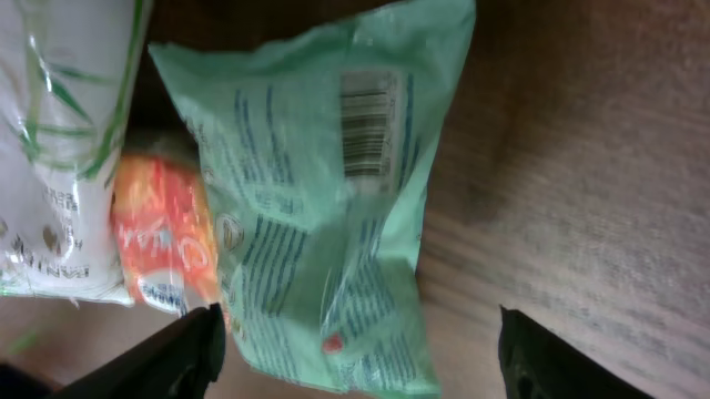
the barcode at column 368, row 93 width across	1.1 cm
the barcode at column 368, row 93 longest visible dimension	2.3 cm
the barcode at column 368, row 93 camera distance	7.7 cm
